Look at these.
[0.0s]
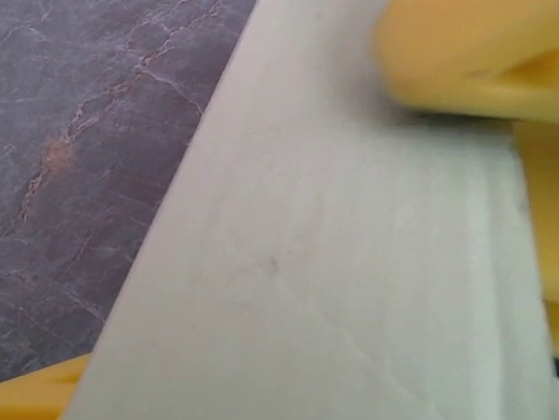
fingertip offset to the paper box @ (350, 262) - Right: 14 millimetres; up: 41 millimetres; back: 23 millimetres
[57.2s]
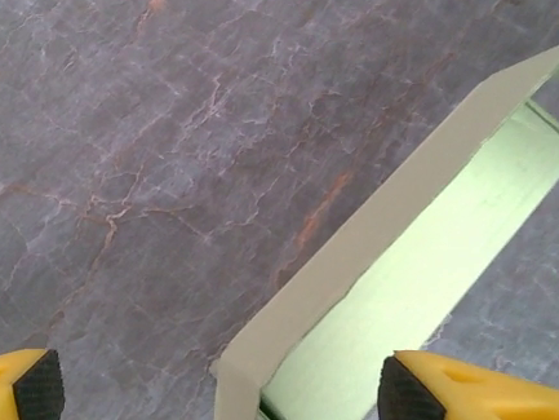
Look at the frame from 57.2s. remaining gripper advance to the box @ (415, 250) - 75 millimetres
